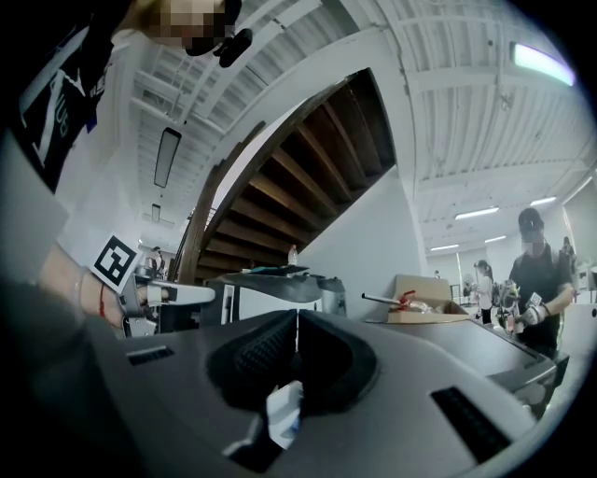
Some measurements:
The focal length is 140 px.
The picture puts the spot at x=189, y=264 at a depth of 1.20 m.
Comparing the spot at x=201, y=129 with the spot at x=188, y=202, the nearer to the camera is the spot at x=201, y=129.
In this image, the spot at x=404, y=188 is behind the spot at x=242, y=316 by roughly 0.99 m.
